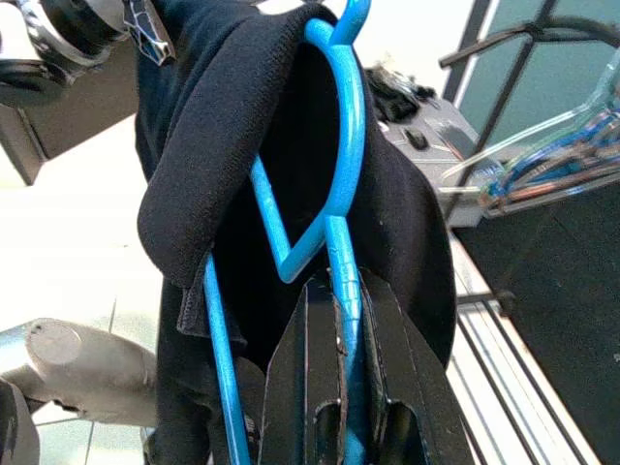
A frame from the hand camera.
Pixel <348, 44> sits 4 in from the camera.
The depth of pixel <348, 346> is 3 in.
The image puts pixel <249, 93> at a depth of 5 in.
